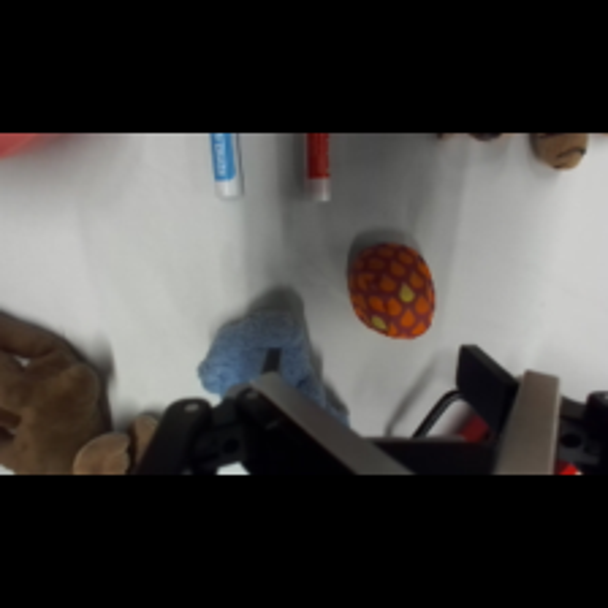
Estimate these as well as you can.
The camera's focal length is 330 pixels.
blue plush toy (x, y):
(256, 337)
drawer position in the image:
not in this picture
